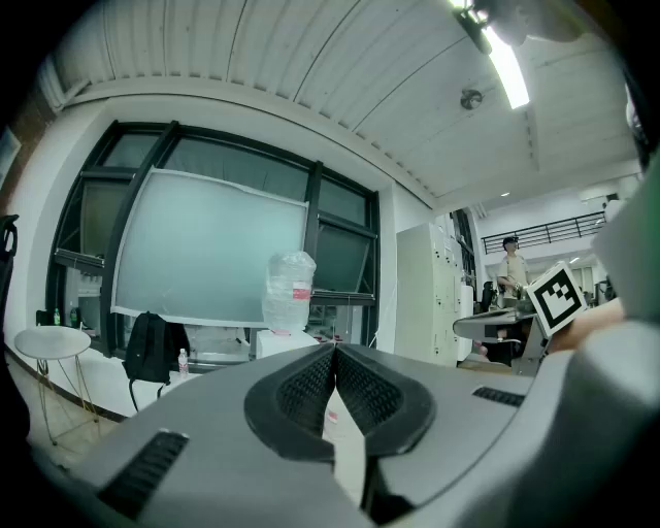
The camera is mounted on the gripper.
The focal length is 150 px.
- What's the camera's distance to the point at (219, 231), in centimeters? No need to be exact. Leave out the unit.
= 113
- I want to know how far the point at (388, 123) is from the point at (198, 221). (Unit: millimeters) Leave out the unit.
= 2106
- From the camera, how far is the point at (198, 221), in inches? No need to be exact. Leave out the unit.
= 41
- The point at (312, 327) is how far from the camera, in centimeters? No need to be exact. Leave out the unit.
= 149
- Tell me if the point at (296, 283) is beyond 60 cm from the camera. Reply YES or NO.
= YES
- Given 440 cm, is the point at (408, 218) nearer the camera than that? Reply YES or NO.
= YES
